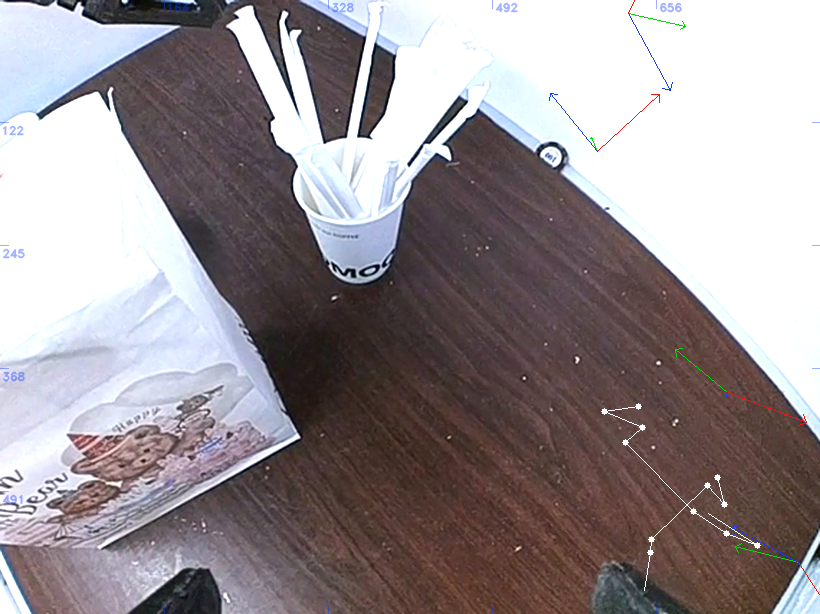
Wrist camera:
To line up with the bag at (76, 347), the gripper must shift left.
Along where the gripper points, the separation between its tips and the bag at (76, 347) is 6.9 cm.
